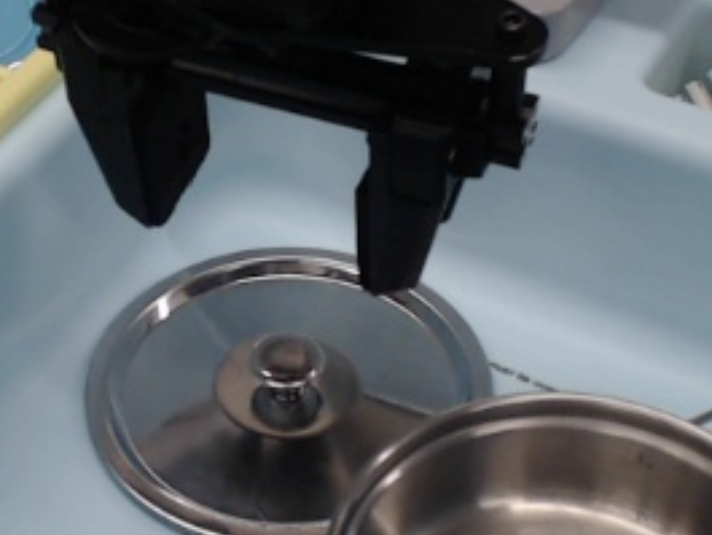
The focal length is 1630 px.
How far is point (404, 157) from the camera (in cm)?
29.4
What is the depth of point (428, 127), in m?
0.288
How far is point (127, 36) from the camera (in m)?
0.314
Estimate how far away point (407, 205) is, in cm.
30.4
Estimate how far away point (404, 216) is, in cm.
30.6
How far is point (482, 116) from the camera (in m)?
0.293
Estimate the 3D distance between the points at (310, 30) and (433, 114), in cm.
2.7
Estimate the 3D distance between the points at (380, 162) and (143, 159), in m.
0.058
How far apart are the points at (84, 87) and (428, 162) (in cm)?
7.1
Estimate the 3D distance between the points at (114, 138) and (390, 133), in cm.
6.2
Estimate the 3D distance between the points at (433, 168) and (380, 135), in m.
0.011
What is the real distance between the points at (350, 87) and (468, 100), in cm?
2.3
